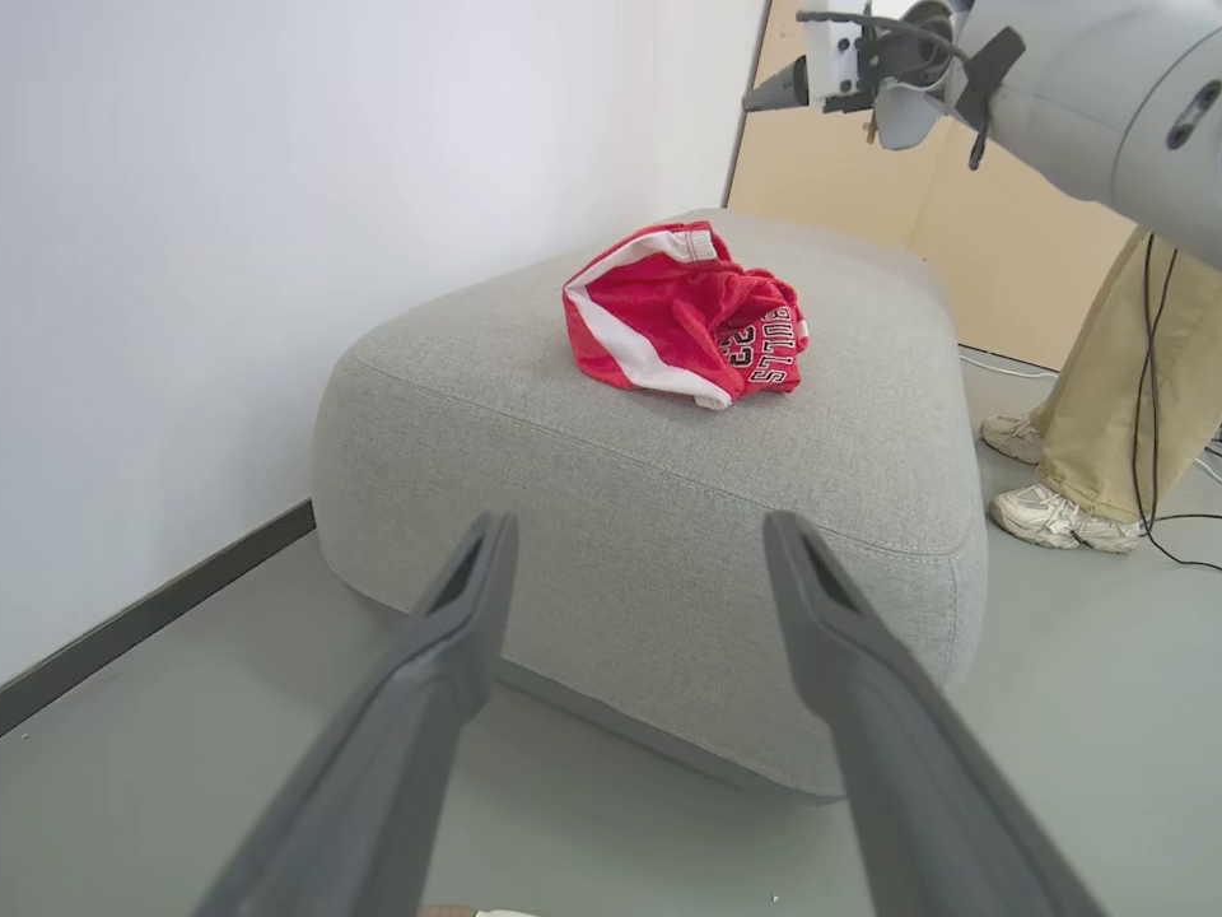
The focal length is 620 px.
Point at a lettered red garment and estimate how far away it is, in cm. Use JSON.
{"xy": [684, 322], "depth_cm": 45.9}
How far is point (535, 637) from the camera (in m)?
0.516
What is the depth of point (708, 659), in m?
0.457
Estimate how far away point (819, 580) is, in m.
0.087
